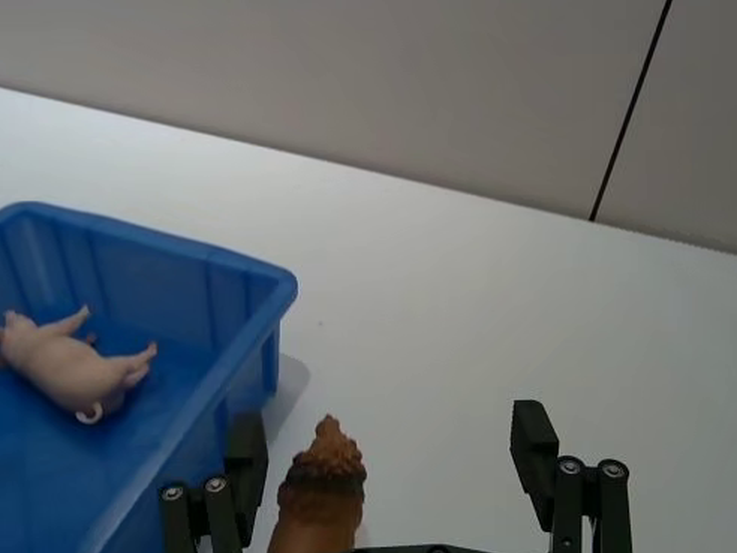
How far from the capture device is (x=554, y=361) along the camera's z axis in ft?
1.24

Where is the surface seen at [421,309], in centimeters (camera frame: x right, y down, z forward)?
(3.7, 2.3, 40.9)

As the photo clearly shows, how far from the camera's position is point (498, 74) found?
0.48m

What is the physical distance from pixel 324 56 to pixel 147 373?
32.0 cm

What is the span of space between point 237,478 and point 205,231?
1.083 ft

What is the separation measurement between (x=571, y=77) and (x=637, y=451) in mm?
290

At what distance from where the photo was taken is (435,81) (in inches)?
19.67

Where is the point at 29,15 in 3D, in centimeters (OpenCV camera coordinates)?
(-33.3, -25.6, 57.3)

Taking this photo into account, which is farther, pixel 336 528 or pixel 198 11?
pixel 198 11

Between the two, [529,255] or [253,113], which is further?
[253,113]

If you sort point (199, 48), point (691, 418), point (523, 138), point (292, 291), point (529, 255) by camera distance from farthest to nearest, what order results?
point (199, 48)
point (523, 138)
point (529, 255)
point (691, 418)
point (292, 291)

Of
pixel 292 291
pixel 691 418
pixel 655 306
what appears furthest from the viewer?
pixel 655 306

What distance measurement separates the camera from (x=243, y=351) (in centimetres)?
26.4

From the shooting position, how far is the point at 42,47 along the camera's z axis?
0.59 metres

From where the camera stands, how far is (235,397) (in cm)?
28.1

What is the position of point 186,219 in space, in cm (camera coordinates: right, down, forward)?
(-14.5, -4.5, 47.0)

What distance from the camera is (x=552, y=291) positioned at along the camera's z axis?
17.17 inches

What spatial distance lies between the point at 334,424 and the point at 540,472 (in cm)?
10.5

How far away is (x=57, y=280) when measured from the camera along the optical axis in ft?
1.17

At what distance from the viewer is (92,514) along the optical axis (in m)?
0.27

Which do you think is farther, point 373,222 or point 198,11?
point 198,11

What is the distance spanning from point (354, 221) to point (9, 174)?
11.62 inches

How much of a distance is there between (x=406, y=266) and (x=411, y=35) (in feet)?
0.64
